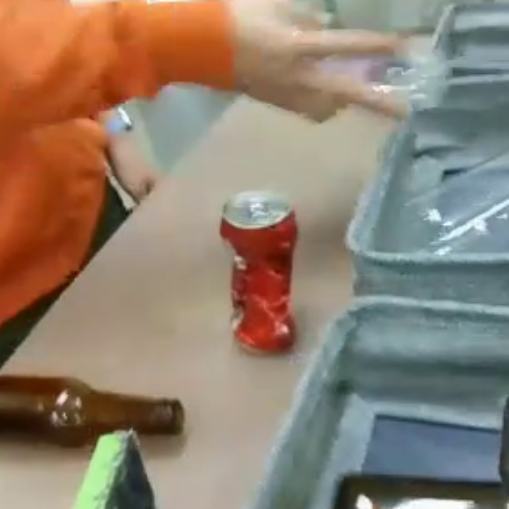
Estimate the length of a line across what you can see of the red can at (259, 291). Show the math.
Physical size ≈ 12.4 cm
Opposite edges: (259, 191), (259, 351)
Size in the image = 351 - 191 = 160 px
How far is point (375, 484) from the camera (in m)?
0.340
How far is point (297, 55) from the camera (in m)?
0.490
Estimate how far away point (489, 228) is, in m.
0.518
